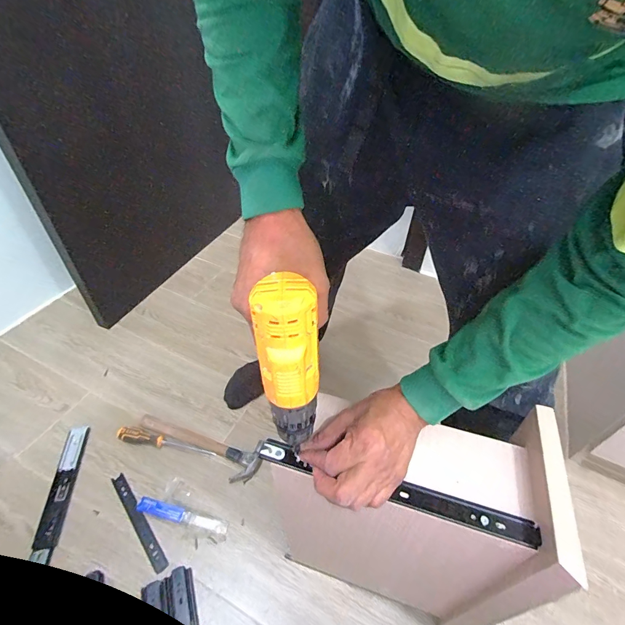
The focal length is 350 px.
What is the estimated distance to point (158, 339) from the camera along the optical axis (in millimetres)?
1060

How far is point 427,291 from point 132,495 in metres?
1.009

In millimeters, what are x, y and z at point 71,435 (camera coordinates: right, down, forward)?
(-565, 290, 830)

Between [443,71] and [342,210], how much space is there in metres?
0.244

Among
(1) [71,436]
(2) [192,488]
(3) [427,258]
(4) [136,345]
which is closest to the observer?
(2) [192,488]

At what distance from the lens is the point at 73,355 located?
100.9 cm

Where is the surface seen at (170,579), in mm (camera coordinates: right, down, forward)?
(-260, 488, 645)

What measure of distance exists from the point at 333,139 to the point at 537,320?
352mm

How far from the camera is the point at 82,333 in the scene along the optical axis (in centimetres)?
107.5

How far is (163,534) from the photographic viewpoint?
2.251 feet

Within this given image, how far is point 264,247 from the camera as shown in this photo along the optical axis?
0.314 metres

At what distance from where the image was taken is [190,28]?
3.347 ft

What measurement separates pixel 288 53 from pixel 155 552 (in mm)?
826

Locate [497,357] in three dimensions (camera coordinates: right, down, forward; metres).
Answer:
(0.186, 0.045, 0.355)

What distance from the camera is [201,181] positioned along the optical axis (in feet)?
4.199

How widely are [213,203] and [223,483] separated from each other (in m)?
0.996

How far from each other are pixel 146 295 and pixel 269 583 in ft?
3.029

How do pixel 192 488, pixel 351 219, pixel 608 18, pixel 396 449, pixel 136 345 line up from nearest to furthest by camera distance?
pixel 608 18 < pixel 396 449 < pixel 351 219 < pixel 192 488 < pixel 136 345

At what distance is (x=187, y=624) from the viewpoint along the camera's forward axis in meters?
0.604

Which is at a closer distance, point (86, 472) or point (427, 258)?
point (86, 472)

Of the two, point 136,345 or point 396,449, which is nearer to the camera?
point 396,449

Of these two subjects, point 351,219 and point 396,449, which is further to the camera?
point 351,219

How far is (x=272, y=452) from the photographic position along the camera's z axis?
41.2 cm
